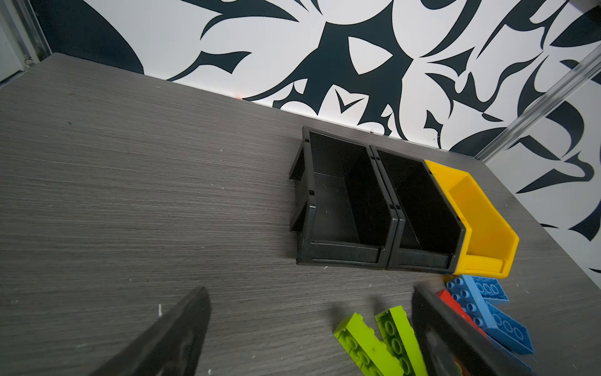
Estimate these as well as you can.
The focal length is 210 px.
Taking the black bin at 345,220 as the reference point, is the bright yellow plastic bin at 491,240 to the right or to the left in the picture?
right
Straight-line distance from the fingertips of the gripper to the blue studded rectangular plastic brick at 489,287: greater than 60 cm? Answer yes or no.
No
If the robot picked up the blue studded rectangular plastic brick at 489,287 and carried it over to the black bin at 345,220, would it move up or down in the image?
up
